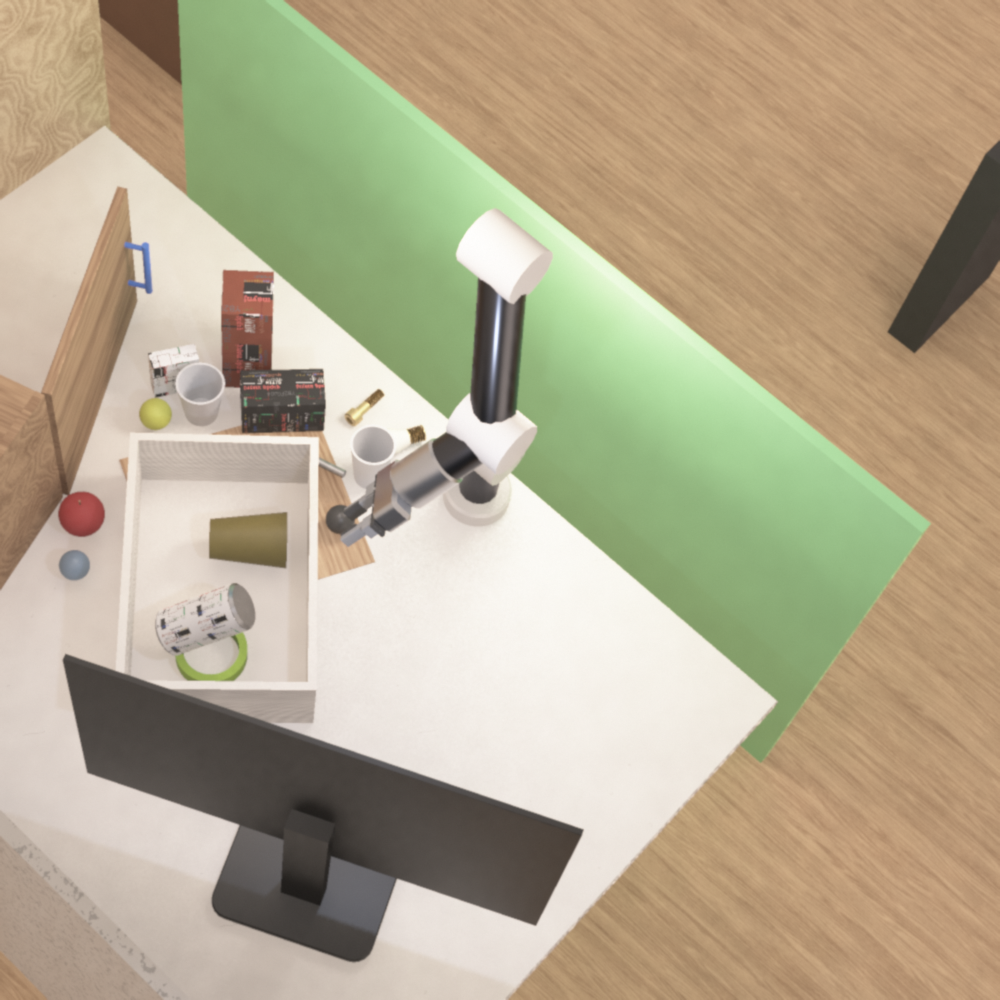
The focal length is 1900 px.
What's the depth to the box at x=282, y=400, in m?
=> around 2.73 m
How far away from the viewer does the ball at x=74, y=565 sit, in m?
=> around 2.61 m
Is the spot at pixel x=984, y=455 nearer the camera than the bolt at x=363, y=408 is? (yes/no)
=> no
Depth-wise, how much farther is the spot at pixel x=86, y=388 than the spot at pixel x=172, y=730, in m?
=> around 0.52 m
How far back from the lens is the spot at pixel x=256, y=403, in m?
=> around 2.72 m
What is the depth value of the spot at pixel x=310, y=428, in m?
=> around 2.79 m
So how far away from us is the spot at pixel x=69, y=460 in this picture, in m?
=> around 2.65 m
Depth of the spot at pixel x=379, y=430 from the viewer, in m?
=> around 2.72 m
